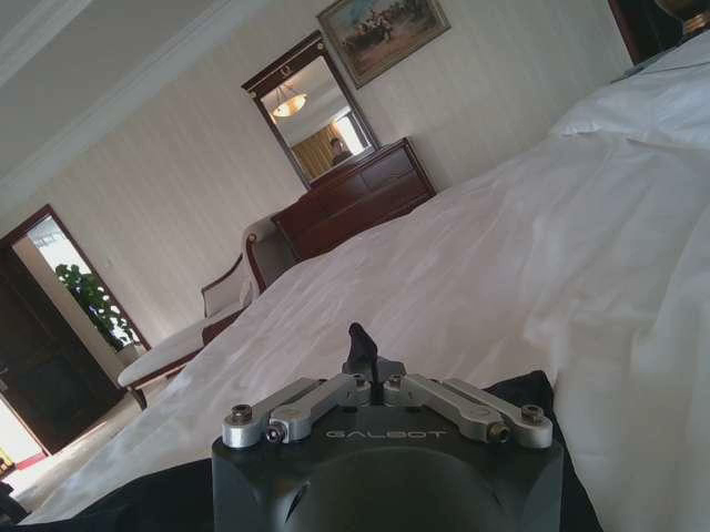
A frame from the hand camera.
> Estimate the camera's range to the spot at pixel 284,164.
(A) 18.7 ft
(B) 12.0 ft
B
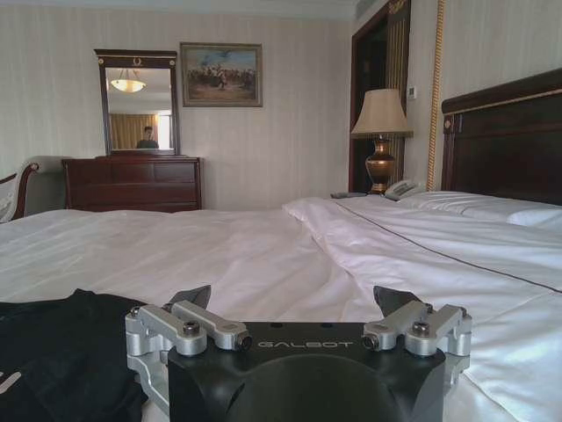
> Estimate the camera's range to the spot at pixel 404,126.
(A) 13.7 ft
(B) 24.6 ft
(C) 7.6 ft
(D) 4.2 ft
C
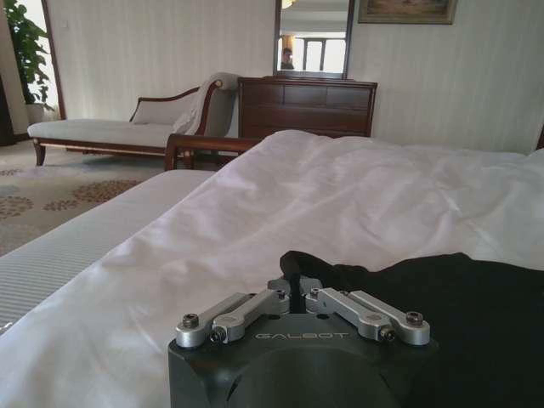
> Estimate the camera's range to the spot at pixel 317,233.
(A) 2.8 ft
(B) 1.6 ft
B
